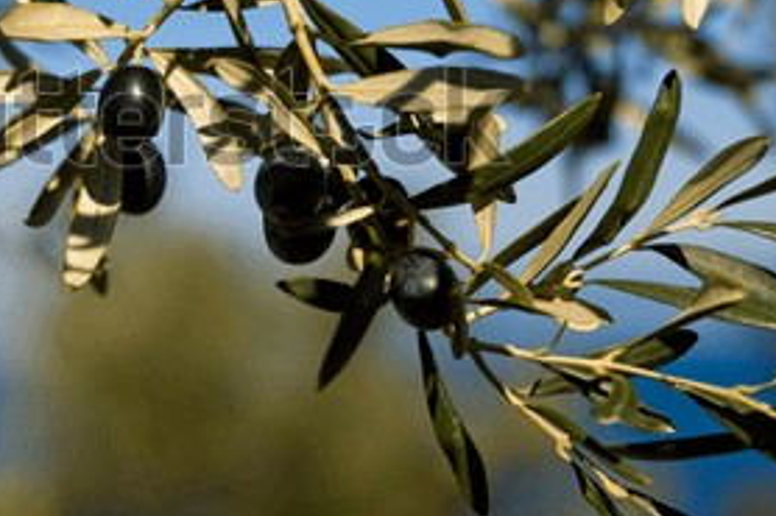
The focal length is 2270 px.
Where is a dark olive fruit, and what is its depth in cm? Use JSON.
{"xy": [422, 288], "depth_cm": 49.4}
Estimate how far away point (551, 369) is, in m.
0.521
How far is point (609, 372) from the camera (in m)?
0.515
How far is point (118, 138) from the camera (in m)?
0.529
